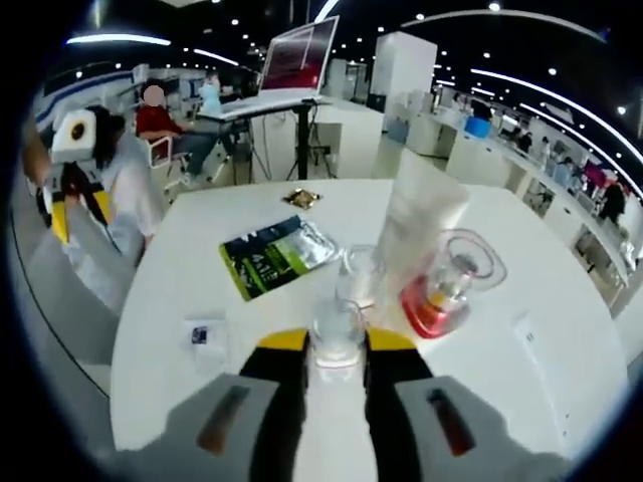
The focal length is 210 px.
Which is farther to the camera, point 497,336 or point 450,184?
point 497,336

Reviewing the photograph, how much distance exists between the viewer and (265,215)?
0.362 meters

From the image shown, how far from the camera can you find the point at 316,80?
1.338ft

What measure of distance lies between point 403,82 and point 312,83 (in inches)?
162.18

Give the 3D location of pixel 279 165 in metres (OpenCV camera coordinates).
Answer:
(-0.496, -0.636, 1.795)

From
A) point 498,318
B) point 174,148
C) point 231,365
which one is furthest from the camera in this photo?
point 174,148

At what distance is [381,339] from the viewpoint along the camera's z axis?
95 millimetres

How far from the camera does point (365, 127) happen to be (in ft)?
5.672

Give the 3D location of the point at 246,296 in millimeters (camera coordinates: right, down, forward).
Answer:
(-107, 75, 233)

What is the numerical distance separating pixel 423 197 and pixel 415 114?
381.7 cm

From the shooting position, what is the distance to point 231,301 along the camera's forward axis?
22.6 centimetres

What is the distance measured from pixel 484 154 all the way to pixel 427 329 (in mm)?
2719

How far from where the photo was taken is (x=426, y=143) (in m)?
3.115

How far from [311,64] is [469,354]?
0.659 meters

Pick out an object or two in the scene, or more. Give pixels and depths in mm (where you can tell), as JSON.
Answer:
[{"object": "clear red-based bottle", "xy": [441, 285]}, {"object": "clear glass jar", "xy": [338, 334]}, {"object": "tall white tube", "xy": [417, 215], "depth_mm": 113}, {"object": "green-and-black foil packet", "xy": [276, 254], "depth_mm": 290}]

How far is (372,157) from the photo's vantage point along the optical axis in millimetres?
1955

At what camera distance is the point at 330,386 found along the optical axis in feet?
0.545

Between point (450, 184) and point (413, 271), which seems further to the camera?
point (413, 271)
